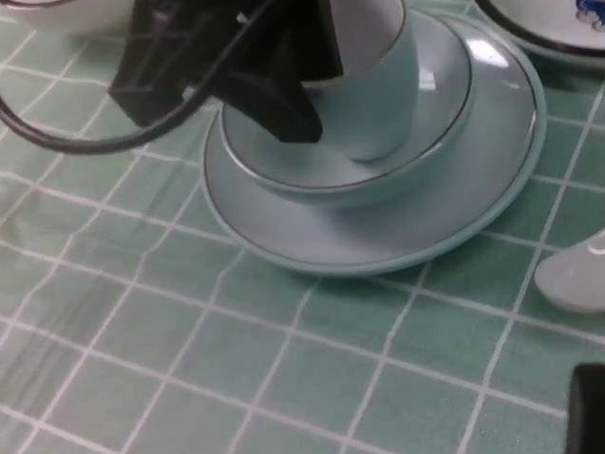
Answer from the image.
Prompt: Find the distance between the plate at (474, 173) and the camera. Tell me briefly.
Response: About 0.415 metres.

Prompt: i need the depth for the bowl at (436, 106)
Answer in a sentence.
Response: The bowl at (436, 106) sits about 0.405 metres away.

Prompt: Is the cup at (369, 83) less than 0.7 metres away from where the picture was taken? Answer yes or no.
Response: yes

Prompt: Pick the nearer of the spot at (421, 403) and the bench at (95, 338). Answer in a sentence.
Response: It looks like the spot at (421, 403) is nearer.

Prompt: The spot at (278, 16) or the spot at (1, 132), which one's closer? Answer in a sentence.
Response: The spot at (278, 16) is the nearer one.

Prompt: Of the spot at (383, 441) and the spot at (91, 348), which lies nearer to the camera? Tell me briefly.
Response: The spot at (383, 441), by the look of it.

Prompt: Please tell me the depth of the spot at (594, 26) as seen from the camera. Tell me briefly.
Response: Maybe 0.457 metres.

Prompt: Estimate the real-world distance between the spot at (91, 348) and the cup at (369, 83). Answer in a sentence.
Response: My estimate is 0.189 metres.

